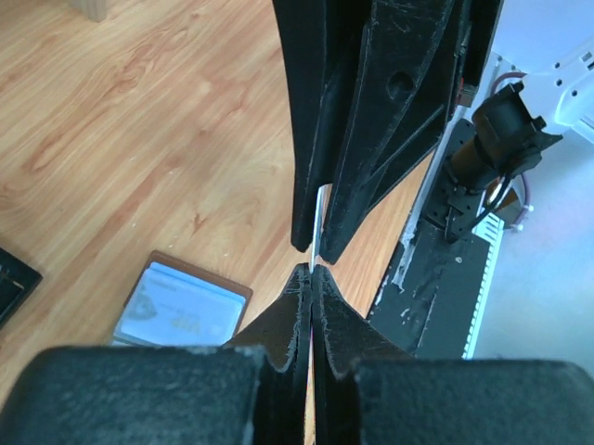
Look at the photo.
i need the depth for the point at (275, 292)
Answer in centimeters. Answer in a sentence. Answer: The z-distance from the camera to the point at (275, 292) is 41.0 cm.
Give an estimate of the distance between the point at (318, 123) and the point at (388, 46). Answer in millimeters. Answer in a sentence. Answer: The estimated distance from the point at (388, 46) to the point at (318, 123) is 37 mm.
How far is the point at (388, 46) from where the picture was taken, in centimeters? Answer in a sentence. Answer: Seen from the camera, the point at (388, 46) lies at a depth of 11.6 cm.
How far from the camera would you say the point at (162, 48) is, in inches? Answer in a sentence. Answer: Seen from the camera, the point at (162, 48) lies at a depth of 19.4 in.
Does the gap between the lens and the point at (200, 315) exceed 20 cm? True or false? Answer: true
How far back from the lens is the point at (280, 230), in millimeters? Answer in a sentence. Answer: The point at (280, 230) is at a depth of 440 mm.
